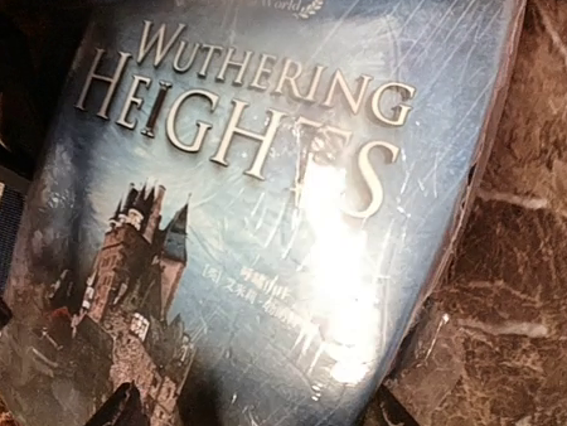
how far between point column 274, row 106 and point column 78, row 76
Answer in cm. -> 8.6 centimeters
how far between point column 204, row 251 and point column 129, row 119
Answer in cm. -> 5.0 centimeters
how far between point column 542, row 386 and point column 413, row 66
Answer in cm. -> 15.4 centimeters
